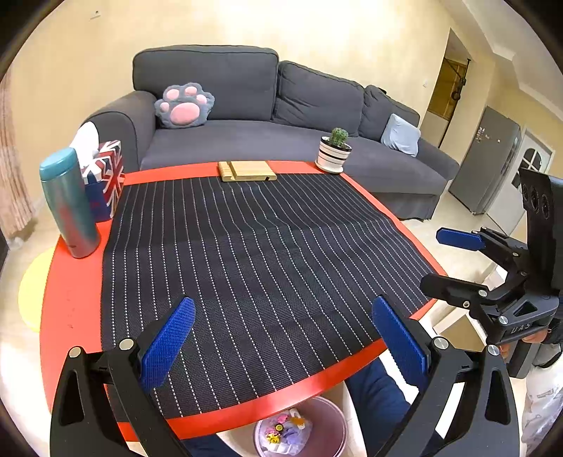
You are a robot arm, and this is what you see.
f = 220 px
[request] Given pixel x=358, y=345 and pixel x=164, y=246, return the one closer to the camera.
[reply] Pretty sure it's pixel x=358, y=345.
[request] From this vantage point, how far off is pixel x=268, y=134?
[reply] It's 0.896 m away.
[request] Report the depth value at pixel x=407, y=268.
[reply] It's about 0.369 m away.
[request] Give me the depth of pixel x=103, y=269.
[reply] It's roughly 0.223 m from the lens.
[request] Does pixel x=101, y=268 or pixel x=415, y=220 sit farther from the camera?
[reply] pixel x=415, y=220
[request] Length of the straight line joining pixel x=103, y=269 and pixel x=415, y=220?
[reply] About 1.894 m, straight-line.
[request] Please estimate how far pixel x=101, y=268 lies from pixel x=164, y=246.
[reply] 0.107 m
